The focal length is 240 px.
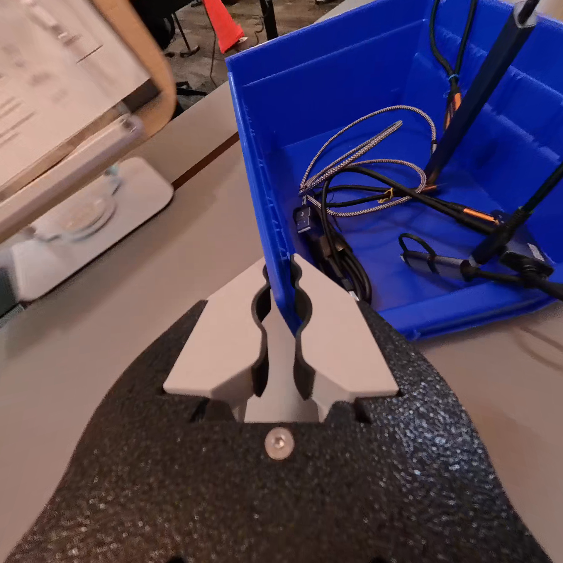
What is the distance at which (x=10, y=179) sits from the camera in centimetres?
18.8

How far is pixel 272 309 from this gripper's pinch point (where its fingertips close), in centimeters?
7.3

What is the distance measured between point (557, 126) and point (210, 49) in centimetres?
364.2

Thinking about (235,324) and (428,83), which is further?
(428,83)

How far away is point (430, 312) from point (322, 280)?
0.237 ft

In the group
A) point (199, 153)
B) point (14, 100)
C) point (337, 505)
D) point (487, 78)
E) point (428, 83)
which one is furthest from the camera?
point (199, 153)

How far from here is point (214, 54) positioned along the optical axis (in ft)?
8.331

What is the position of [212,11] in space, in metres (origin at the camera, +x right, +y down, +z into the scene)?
(-0.672, -2.636, 2.307)

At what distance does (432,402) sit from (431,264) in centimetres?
14.9

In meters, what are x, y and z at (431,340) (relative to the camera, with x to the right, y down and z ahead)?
(0.110, 0.043, 0.173)

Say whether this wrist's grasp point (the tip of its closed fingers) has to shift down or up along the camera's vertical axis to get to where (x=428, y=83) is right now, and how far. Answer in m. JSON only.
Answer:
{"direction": "up", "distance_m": 0.192}

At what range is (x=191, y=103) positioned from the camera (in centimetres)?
209.6

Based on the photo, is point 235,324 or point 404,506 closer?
point 404,506

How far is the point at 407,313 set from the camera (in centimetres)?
13.5

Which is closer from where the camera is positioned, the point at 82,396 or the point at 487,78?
the point at 487,78

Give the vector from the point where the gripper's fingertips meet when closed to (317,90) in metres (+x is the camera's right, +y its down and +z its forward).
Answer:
(0.040, -0.199, 0.111)

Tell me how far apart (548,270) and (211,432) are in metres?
0.168

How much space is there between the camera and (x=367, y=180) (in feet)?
0.816

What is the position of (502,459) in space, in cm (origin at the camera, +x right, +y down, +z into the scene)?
(12.8, 10.3, 13.6)

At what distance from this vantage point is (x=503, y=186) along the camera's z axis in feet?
0.651

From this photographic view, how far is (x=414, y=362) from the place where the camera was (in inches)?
2.83

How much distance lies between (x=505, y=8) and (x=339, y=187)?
16.2 cm

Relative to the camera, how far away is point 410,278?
19.4 centimetres

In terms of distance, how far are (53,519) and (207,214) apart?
284mm

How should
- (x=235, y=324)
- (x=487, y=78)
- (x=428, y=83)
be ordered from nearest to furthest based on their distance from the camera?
(x=235, y=324) < (x=487, y=78) < (x=428, y=83)

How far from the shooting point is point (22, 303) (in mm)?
290

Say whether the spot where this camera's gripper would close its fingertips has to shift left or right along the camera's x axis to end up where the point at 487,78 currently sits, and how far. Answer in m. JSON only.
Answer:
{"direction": "right", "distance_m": 0.126}
